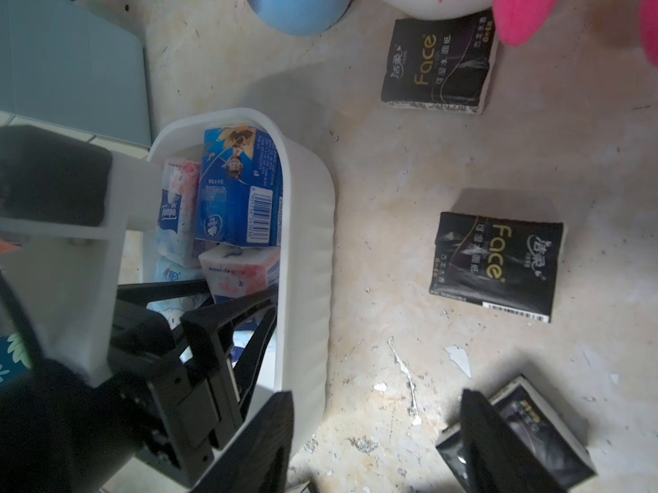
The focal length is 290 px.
Would the blue pack at (240, 176) remain out ahead of the end effector after it moves 7 centimetres forward?
Yes
How big is the sideways gap from the hand to the blue pack at (240, 176), and which way in cm?
left: 8.0
